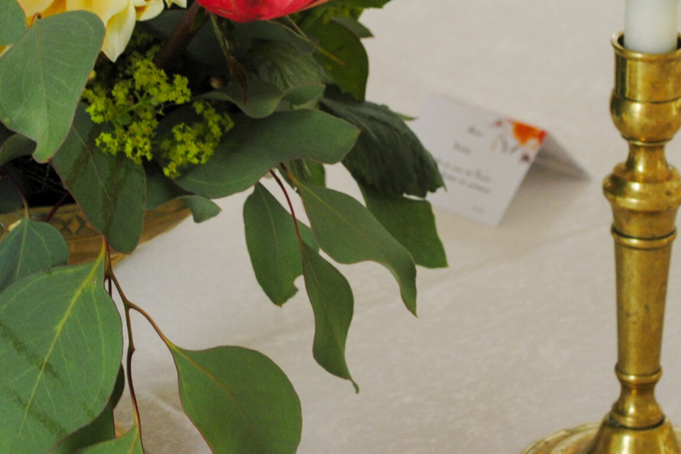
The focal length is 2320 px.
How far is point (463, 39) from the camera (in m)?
1.520
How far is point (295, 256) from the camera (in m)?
0.928
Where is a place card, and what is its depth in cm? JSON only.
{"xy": [485, 158], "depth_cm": 131.6}
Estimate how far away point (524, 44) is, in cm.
151.3
